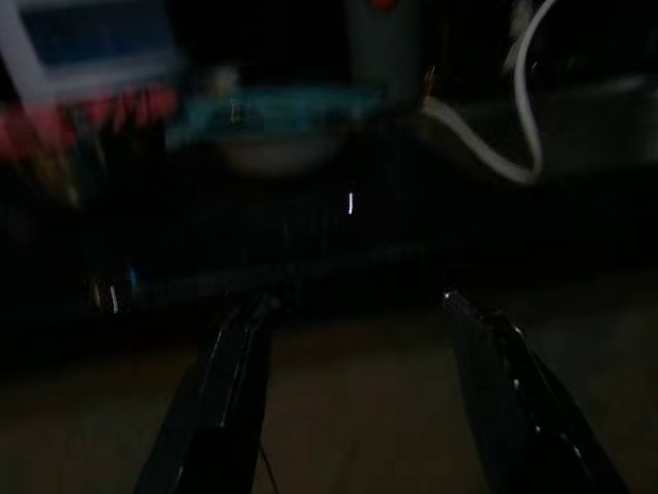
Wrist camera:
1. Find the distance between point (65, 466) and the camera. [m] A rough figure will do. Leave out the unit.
0.36
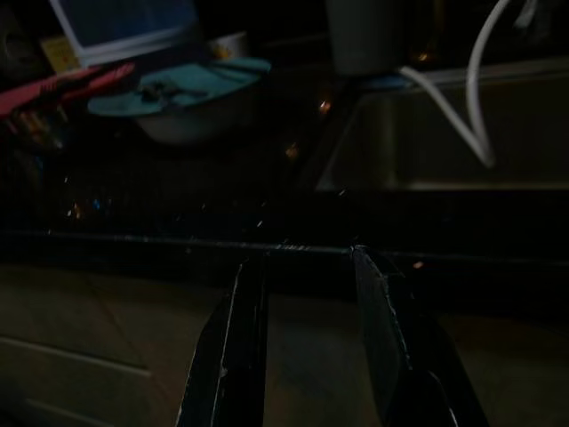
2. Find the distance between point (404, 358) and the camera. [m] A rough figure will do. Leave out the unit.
0.07
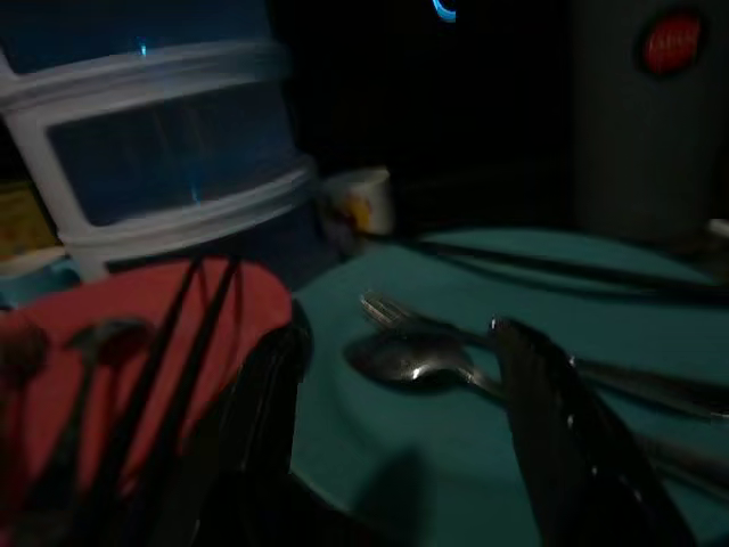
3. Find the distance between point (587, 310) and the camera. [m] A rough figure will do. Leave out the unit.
0.23
